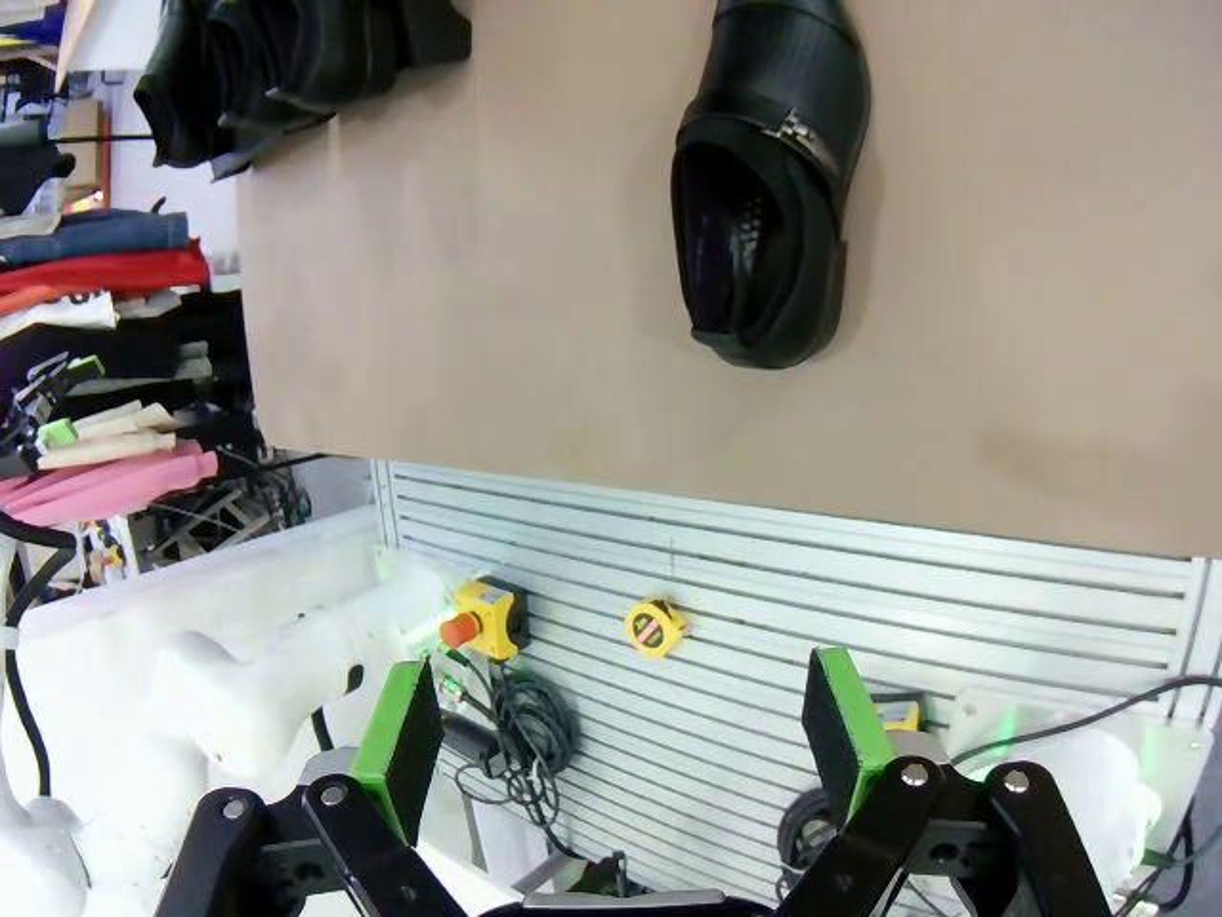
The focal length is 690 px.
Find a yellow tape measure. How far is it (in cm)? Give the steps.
Pixel: (655, 625)
Edge pixels: (634, 606), (672, 644)
Apparent size = sqrt((672 - 634)^2 + (644 - 606)^2) = 54 px
Actual size ≈ 5.5 cm
Depth = focal length * actual size / apparent size = 690 * 5.5 / 54 = 70.3 cm
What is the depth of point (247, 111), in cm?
49.9
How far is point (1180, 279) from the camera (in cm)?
26.6
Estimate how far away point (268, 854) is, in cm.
8.2
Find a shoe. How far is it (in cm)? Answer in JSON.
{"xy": [778, 115], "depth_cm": 31.3}
